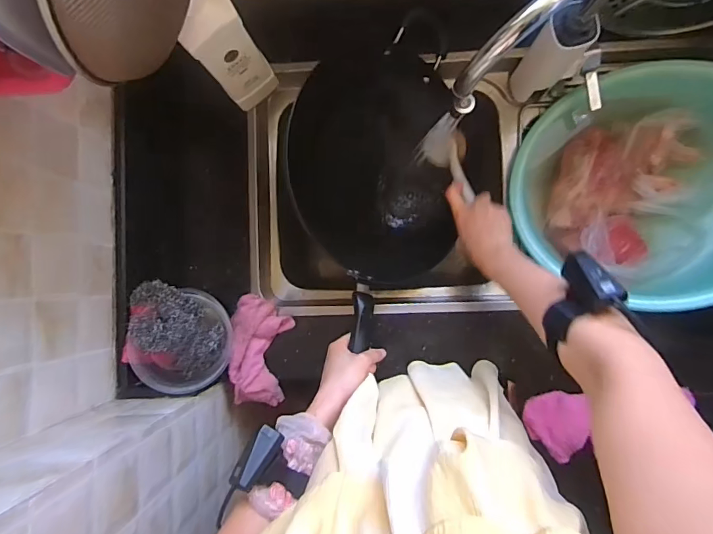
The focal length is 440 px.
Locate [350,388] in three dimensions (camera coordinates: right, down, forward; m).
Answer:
(-0.008, 0.157, 0.569)

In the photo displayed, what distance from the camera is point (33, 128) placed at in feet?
1.636

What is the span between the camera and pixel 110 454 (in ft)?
1.414

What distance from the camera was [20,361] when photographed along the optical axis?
18.66 inches

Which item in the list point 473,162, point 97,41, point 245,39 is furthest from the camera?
point 473,162

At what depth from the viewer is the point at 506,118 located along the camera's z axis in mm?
753

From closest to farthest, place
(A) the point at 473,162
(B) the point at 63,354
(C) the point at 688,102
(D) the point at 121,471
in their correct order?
1. (D) the point at 121,471
2. (B) the point at 63,354
3. (C) the point at 688,102
4. (A) the point at 473,162

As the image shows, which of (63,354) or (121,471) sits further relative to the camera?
(63,354)

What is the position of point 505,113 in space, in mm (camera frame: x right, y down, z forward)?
(255, -263, 752)

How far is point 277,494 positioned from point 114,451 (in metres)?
0.173

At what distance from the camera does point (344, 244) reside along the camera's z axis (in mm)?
817

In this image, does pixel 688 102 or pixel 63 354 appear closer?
pixel 63 354

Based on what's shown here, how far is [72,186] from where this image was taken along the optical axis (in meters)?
0.561

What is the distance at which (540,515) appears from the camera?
0.284 meters

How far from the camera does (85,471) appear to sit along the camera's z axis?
0.396m

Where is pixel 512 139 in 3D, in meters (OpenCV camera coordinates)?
(0.265, -0.218, 0.748)

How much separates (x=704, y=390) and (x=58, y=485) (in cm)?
95.1

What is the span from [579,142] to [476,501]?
64.6 cm

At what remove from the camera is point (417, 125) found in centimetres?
75.2

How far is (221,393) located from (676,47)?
3.034ft

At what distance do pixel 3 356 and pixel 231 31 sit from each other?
1.504 feet

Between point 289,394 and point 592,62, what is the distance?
702mm

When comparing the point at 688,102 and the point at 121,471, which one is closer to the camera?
the point at 121,471
